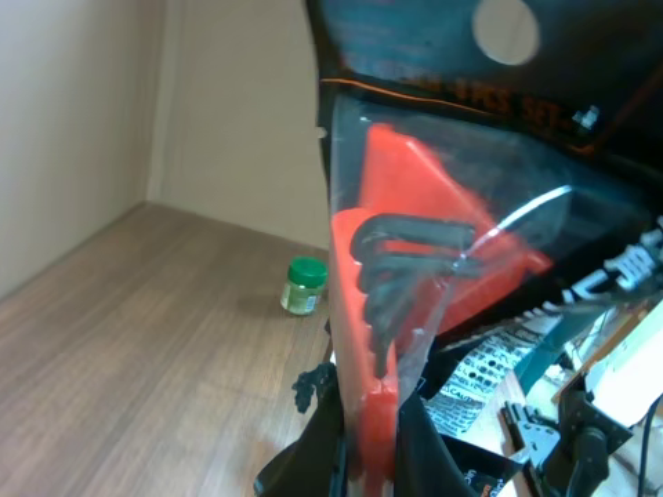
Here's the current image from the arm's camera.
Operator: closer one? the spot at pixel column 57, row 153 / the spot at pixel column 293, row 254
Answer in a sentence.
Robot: Out of the spot at pixel column 57, row 153 and the spot at pixel column 293, row 254, closest to the camera is the spot at pixel column 57, row 153.
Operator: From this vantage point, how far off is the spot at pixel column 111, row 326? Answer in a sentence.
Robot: Measured from the camera, the spot at pixel column 111, row 326 is 63.8 centimetres away.
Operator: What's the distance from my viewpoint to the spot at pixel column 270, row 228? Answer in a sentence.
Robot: The distance from the camera to the spot at pixel column 270, row 228 comes out to 100.9 centimetres.
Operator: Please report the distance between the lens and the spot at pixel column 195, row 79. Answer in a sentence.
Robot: The spot at pixel column 195, row 79 has a depth from the camera of 87.7 centimetres.
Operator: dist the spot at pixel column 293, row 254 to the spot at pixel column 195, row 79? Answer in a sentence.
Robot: The direct distance between the spot at pixel column 293, row 254 and the spot at pixel column 195, row 79 works out to 38.8 centimetres.
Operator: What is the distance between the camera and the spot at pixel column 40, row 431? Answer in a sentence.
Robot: The scene depth at the spot at pixel column 40, row 431 is 48.0 centimetres.
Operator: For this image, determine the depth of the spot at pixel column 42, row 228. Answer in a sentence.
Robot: The spot at pixel column 42, row 228 is at a depth of 68.0 centimetres.
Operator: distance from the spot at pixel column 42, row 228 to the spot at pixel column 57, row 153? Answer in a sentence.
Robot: The estimated distance from the spot at pixel column 57, row 153 to the spot at pixel column 42, row 228 is 10.9 centimetres.
